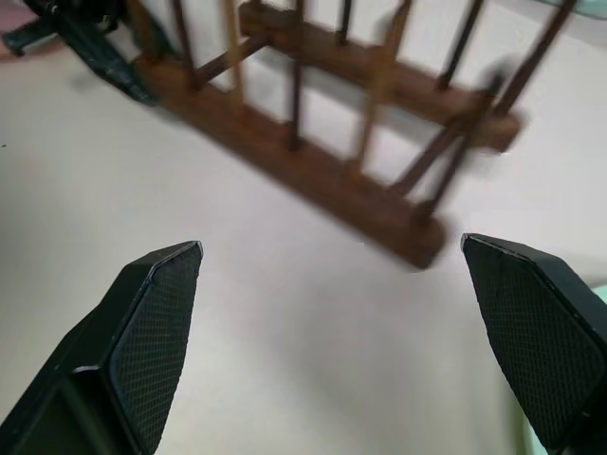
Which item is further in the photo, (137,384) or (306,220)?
(306,220)

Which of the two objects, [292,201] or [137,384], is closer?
[137,384]

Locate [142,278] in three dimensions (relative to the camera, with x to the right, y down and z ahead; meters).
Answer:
(-0.030, 0.010, 0.071)

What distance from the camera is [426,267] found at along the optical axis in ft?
0.661

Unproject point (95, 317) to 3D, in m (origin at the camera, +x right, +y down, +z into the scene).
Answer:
(-0.035, 0.016, 0.063)

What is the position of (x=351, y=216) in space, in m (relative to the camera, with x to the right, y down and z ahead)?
(0.030, -0.005, 0.212)

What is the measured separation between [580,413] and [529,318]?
0.018 metres

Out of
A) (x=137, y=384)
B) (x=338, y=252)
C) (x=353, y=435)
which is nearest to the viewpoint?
(x=137, y=384)

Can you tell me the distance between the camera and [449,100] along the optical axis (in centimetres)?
25.3

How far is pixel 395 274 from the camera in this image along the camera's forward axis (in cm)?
22.3

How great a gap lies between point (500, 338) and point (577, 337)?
24 mm

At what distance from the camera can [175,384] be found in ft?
0.262

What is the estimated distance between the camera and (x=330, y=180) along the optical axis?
0.212m

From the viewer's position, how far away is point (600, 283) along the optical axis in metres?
0.229

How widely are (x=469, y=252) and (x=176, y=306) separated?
0.075 metres

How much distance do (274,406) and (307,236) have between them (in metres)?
0.099

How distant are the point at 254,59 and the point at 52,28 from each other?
0.496ft

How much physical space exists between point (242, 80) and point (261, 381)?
169 mm

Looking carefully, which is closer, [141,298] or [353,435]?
[141,298]

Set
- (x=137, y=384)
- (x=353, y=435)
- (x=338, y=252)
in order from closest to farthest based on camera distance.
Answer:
(x=137, y=384)
(x=353, y=435)
(x=338, y=252)

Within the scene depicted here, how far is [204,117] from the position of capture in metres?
0.243

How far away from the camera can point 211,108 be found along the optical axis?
24.1 cm

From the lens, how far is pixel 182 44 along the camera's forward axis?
0.233m
